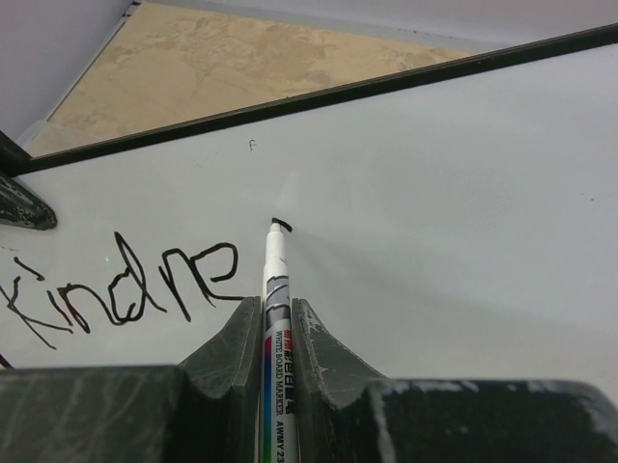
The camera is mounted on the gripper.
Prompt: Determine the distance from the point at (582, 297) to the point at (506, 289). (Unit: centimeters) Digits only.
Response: 3.7

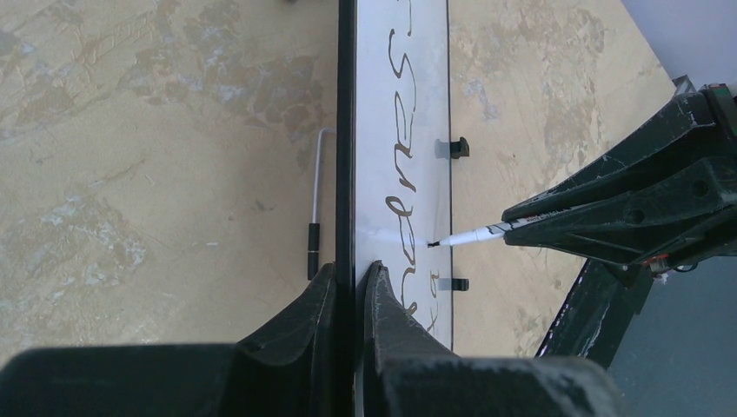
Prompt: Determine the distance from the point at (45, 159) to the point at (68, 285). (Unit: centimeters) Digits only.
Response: 9.8

